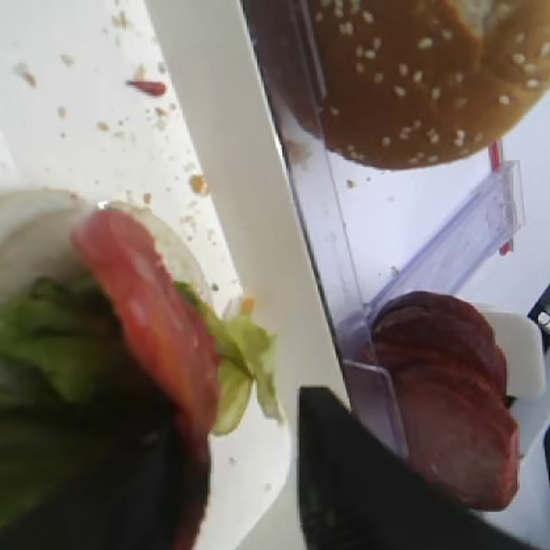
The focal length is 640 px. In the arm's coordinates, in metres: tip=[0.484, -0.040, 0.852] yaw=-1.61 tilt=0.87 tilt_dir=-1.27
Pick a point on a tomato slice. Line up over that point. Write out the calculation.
Tomato slice: at (151, 328)
Going straight down, the gripper lands at: (65, 380)
Gap right in the image ≈ -0.019 m, ignoring height (the point only appears right of the landing spot because of the viewpoint)
Gap up in the image ≈ 0.022 m
Image right, in the arm's axes = (cos(yaw), sin(yaw)) = (cos(-1.61), sin(-1.61)) = (-0.039, -0.999)
Image up, in the arm's axes = (-sin(yaw), cos(yaw)) = (0.999, -0.039)
Move = gap right × image right + gap up × image up = -0.019 × (-0.039, -0.999) + 0.022 × (0.999, -0.039) = (0.023, 0.018) m
Goal = tip + move = (0.484, -0.040) + (0.023, 0.018) = (0.507, -0.022) m
Length of the move = √(0.023² + 0.018²) = 0.029 m
Lined up before moving (within 0.02 m)? 0.029 ≥ 0.02, so no
